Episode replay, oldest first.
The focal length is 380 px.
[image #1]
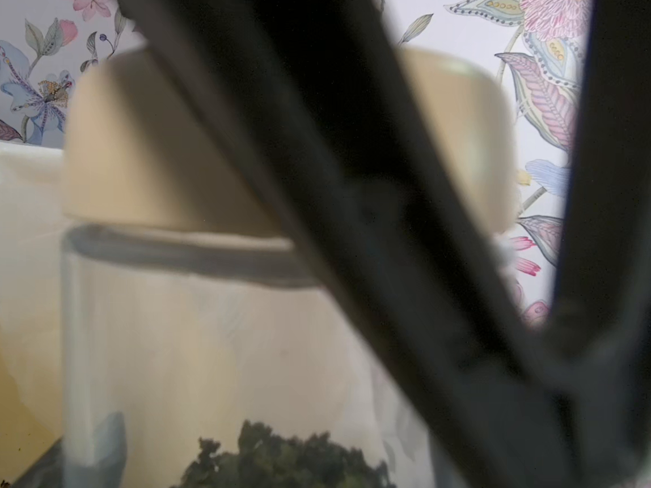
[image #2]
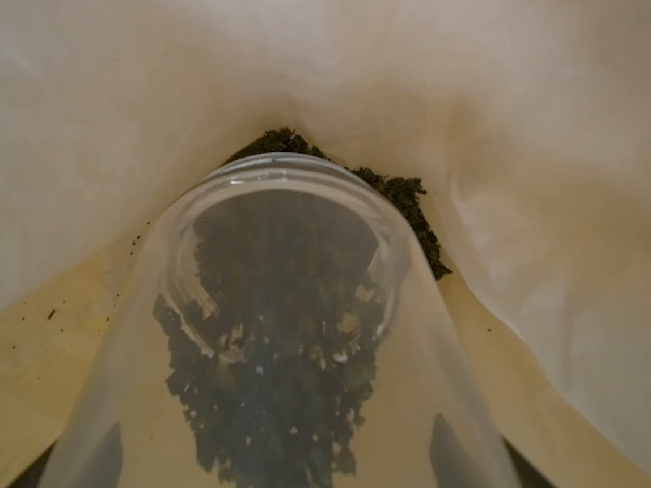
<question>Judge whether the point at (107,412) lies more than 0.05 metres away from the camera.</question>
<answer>yes</answer>
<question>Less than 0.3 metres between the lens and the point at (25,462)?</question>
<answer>yes</answer>
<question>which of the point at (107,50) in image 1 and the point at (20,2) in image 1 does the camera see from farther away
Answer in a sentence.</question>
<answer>I'd go with the point at (107,50) in image 1.</answer>
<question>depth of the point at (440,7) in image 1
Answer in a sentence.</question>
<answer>The point at (440,7) in image 1 sits about 0.580 metres away.</answer>
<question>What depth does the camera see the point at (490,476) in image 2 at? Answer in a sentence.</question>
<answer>It's 0.088 metres away.</answer>
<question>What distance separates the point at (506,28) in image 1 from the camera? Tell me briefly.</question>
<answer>Around 0.539 metres.</answer>
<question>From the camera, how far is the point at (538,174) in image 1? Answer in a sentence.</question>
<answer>It's roughly 0.530 metres from the lens.</answer>
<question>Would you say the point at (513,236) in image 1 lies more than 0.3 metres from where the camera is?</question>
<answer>yes</answer>
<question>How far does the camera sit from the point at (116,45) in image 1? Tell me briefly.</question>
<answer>Depth: 0.652 metres.</answer>
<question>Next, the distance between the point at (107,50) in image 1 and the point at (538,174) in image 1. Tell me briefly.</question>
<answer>Straight line: 0.733 metres.</answer>
